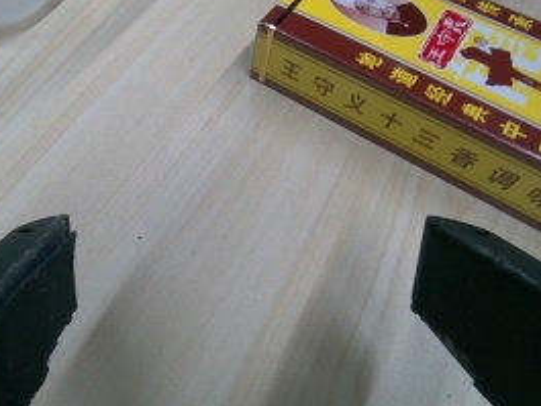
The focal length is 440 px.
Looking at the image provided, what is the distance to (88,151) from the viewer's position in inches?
5.27

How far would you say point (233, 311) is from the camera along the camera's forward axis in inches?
4.64

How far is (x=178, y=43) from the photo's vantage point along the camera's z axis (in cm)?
16.3

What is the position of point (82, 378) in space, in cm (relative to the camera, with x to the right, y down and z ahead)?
(-4.6, 4.3, 10.2)

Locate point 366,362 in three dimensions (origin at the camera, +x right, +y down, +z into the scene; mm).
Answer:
(24, 41, 118)

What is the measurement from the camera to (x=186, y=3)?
6.88 inches

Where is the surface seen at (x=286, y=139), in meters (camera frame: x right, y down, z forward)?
(0.005, -0.021, 0.149)

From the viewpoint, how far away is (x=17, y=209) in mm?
120

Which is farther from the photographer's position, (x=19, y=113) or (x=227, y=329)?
(x=19, y=113)

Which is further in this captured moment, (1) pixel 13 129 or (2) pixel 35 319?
(1) pixel 13 129

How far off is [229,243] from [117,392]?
49 mm

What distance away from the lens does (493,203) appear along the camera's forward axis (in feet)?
0.49

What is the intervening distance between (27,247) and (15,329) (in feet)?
0.05

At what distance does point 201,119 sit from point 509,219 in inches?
4.01

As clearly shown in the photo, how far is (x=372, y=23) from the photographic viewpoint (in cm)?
14.5

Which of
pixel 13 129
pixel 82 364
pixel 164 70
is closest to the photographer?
pixel 82 364

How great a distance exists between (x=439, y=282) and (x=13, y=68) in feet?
0.48

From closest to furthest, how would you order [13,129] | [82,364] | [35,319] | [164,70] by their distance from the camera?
[35,319]
[82,364]
[13,129]
[164,70]

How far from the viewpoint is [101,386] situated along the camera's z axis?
102 mm

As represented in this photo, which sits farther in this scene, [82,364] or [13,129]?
[13,129]

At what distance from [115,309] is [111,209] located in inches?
1.19

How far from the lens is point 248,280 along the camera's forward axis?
12.3 centimetres

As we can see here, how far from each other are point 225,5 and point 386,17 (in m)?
0.07
